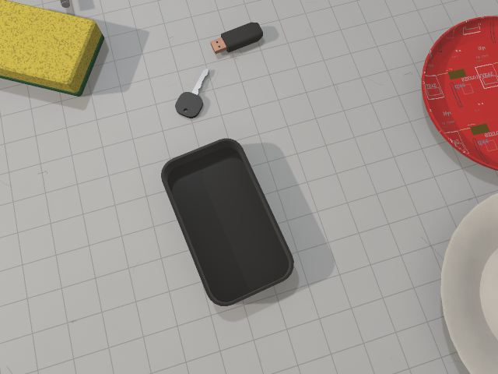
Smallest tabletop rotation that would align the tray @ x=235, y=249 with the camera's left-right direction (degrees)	66 deg
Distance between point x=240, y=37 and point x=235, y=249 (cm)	19.9 centimetres
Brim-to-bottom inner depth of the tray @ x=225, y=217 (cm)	1.6 centimetres
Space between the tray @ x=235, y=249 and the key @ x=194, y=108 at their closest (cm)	3.6 centimetres
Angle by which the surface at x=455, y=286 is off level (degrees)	24 deg
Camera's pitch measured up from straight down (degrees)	14 deg
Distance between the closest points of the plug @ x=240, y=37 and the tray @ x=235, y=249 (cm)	9.3 centimetres
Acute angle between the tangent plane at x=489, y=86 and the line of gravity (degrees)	90 deg
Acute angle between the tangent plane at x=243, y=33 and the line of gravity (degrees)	90 deg
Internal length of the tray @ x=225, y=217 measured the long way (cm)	12.4 centimetres
